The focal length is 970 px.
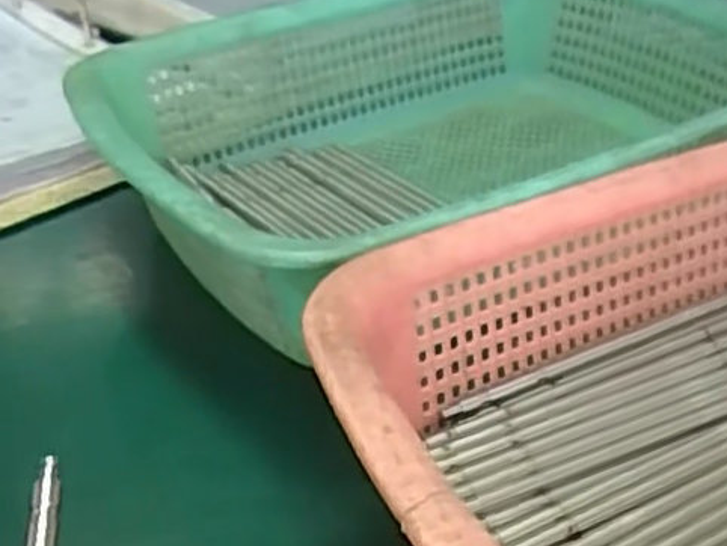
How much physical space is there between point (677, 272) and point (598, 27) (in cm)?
21.7

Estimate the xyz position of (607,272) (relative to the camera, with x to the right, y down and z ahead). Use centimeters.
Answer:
(8.4, 0.0, 33.4)

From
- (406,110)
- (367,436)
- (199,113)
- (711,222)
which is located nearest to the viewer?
(367,436)

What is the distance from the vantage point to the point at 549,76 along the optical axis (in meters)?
0.542

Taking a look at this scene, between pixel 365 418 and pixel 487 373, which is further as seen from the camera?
pixel 487 373

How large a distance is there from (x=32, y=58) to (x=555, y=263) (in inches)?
15.73

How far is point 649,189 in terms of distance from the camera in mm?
333

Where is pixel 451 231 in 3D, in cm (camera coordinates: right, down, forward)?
(2.8, -1.3, 30.6)

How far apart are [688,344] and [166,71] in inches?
10.62

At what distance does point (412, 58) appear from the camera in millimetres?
524

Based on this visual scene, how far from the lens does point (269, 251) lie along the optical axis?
301 mm

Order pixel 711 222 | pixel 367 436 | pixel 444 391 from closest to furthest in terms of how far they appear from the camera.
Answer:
pixel 367 436 → pixel 444 391 → pixel 711 222

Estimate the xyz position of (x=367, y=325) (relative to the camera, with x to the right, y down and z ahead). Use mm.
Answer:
(1, 15, 277)

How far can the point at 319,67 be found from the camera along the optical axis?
50.0 cm

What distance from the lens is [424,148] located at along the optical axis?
1.708 feet

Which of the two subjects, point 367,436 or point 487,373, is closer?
point 367,436

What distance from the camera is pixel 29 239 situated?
453mm

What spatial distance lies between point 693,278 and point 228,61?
242mm

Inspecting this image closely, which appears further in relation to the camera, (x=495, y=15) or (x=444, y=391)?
(x=495, y=15)

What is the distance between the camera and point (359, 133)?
0.517 meters

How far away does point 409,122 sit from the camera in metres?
0.523

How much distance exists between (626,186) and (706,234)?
0.139 ft
